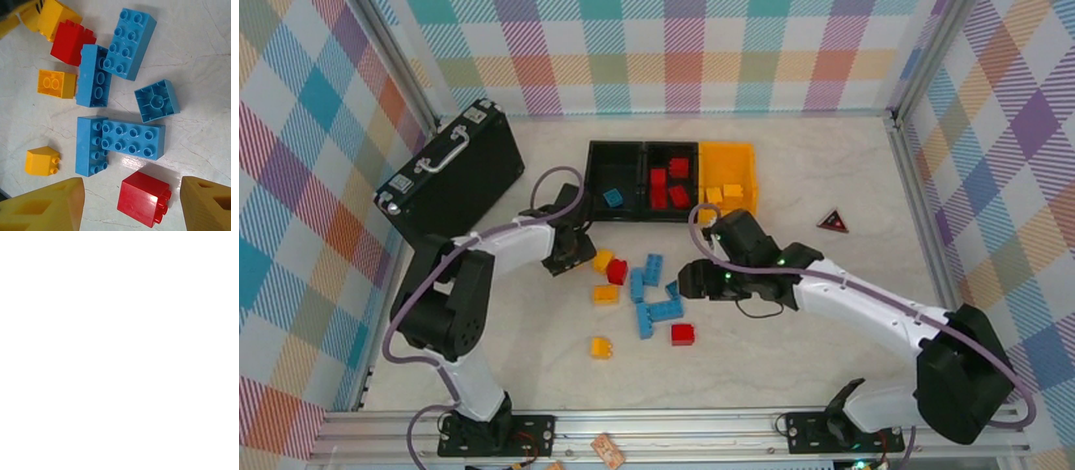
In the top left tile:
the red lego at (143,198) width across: 0.05 meters.
